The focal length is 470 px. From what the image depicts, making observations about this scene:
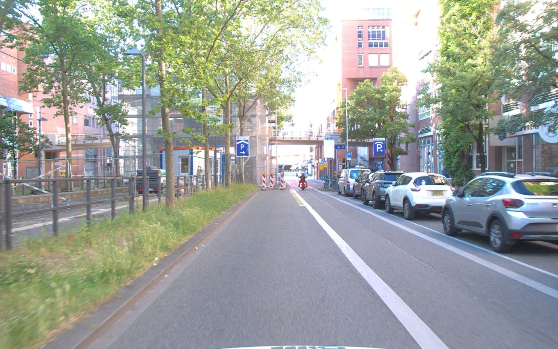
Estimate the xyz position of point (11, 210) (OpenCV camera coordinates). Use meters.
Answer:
(-4.04, 0.55, 6.96)

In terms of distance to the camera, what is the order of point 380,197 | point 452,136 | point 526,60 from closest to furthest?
point 526,60
point 380,197
point 452,136

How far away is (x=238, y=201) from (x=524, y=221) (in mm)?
15737

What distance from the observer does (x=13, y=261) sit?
20.7 feet

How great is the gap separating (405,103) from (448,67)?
2663 cm

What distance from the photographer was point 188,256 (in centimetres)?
860

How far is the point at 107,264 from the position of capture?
20.8 feet

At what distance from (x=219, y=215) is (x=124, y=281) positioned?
9250mm

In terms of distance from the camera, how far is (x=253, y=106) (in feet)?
146

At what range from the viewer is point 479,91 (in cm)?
2424

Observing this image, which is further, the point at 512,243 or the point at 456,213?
the point at 456,213

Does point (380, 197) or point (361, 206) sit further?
point (361, 206)

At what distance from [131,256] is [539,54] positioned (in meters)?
16.3

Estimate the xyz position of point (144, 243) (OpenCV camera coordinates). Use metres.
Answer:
(-2.44, 1.20, 8.27)

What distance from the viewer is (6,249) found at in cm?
695

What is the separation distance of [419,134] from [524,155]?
1908cm

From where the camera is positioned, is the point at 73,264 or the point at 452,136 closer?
the point at 73,264

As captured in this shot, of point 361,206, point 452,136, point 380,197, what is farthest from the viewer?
point 452,136

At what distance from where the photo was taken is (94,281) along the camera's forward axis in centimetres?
562

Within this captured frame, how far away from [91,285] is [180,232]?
4.89m

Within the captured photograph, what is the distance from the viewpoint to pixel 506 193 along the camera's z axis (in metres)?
9.54

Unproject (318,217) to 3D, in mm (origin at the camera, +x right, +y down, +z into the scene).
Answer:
(1248, 1544, 16617)

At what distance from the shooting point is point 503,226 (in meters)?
9.38
